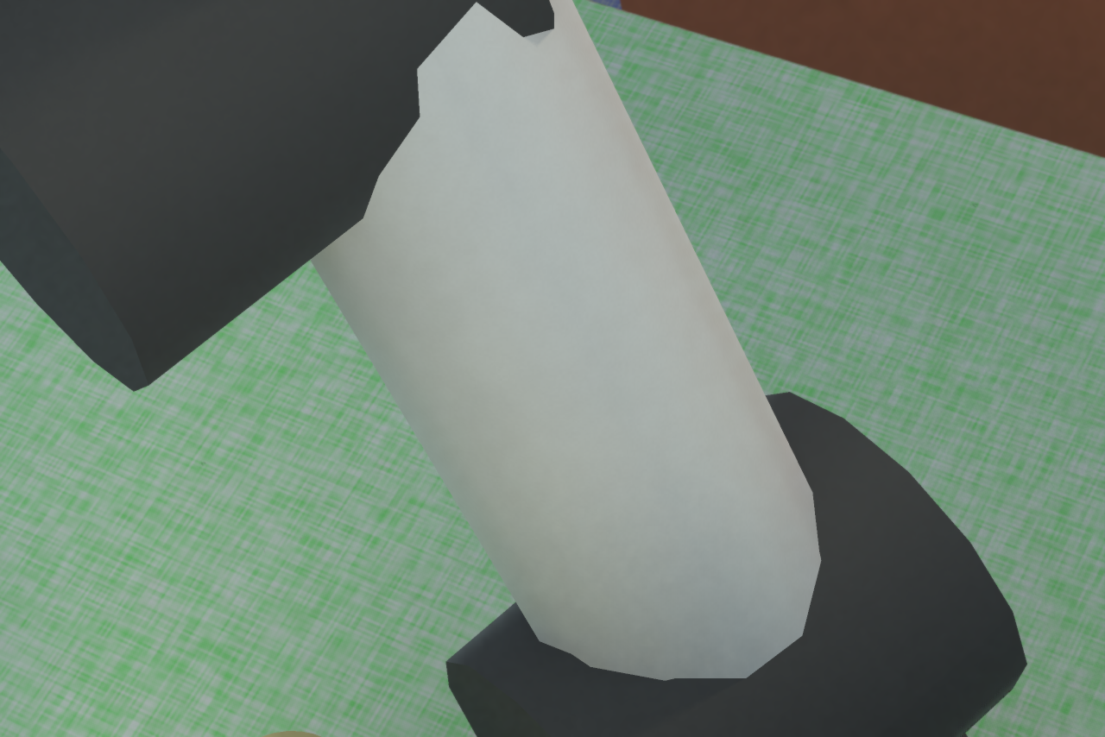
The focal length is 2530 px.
Query: From the camera, how far is the spot at (132,94)?
a) 42 cm
b) 88 cm
Result: a) 42 cm
Query: camera to the spot at (111,614) distance pls
a) 162 cm
b) 76 cm
Result: b) 76 cm
Query: What's the depth of the spot at (375,60) in this frame?
a) 44 cm
b) 79 cm
Result: a) 44 cm
